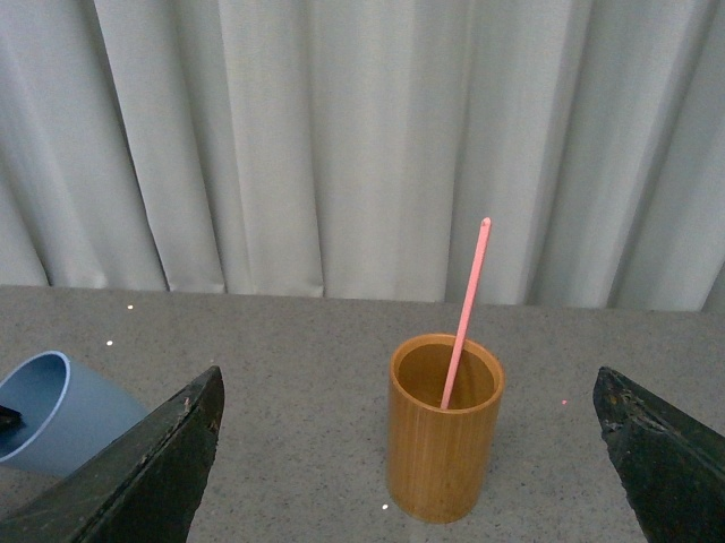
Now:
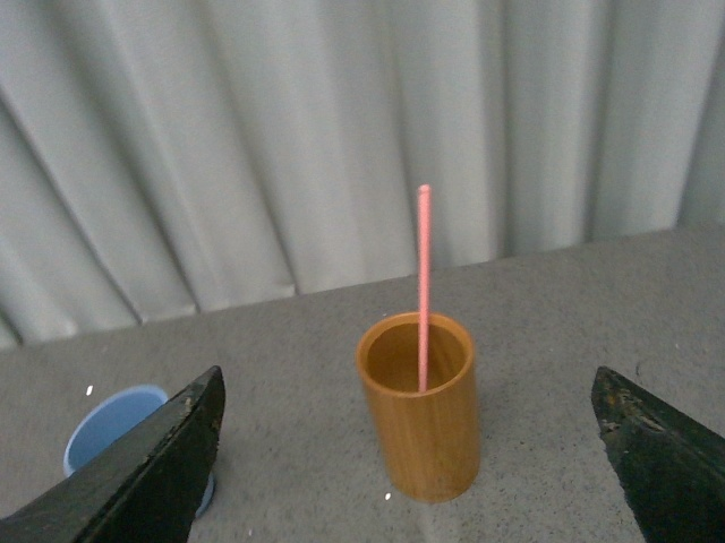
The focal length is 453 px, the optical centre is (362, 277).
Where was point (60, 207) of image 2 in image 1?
[125, 165]
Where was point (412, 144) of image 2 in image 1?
[467, 178]
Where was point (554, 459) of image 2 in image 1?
[552, 507]
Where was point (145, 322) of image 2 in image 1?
[173, 291]
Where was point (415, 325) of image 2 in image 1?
[448, 347]
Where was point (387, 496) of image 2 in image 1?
[385, 506]
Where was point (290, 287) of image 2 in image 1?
[319, 288]
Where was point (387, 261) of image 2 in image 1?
[418, 284]
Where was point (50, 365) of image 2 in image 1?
[75, 312]
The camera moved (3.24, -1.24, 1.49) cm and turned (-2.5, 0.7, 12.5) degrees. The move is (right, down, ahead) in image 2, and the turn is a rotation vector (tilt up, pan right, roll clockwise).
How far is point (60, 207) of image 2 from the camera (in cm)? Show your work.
Same point in image 1: (125, 165)
Lens distortion: small
Corrected for the turn = (125, 165) rotated by (2.5, -0.7, -12.5) degrees = (95, 199)
Disparity in x = 95 - 60 = 35 px
Pixels from centre = 95 - 362 = -267 px
Depth = (focal length * move right - pixels from centre * move ahead) / disparity = (453 * 3.24 - (-267) * 1.49) / 35 = (1467.72 - (-397.83)) / 35 = 1865.55 / 35 = 53.3 cm
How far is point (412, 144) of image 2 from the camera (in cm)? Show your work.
Same point in image 1: (467, 178)
Lens distortion: small
Corrected for the turn = (467, 178) rotated by (2.5, -0.7, -12.5) degrees = (436, 137)
Disparity in x = 436 - 412 = 24 px
Pixels from centre = 436 - 362 = 74 px
Depth = (focal length * move right - pixels from centre * move ahead) / disparity = (453 * 3.24 - 74 * 1.49) / 24 = (1467.72 - 110.26) / 24 = 1357.46 / 24 = 56.6 cm
